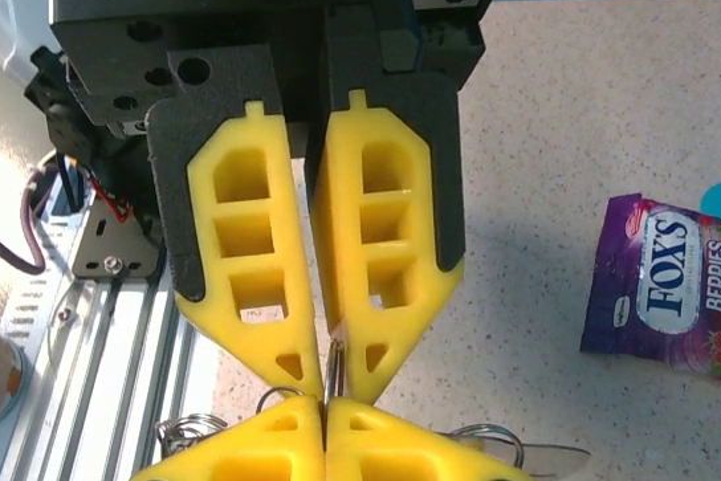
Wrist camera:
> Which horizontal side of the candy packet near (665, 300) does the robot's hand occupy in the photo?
left
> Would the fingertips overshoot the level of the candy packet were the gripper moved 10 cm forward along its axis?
no
